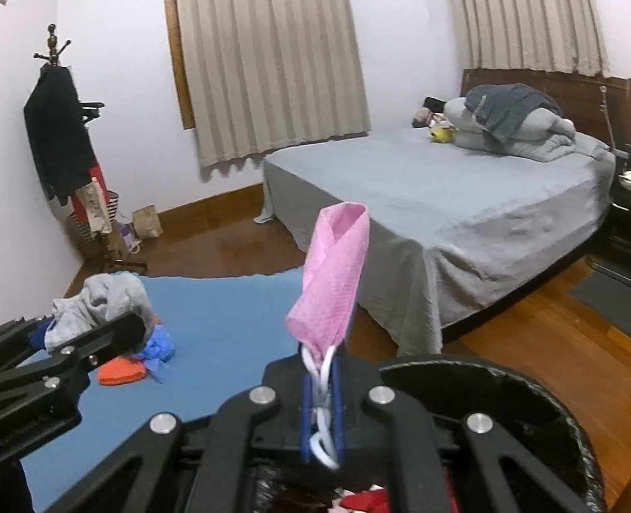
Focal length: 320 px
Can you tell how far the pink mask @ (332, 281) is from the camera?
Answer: 11.2 centimetres
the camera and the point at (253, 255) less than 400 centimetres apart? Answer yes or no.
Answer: yes
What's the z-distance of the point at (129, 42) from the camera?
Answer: 175.0 centimetres
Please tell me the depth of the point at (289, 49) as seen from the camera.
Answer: 223.6 centimetres
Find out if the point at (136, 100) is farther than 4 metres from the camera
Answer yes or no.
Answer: no
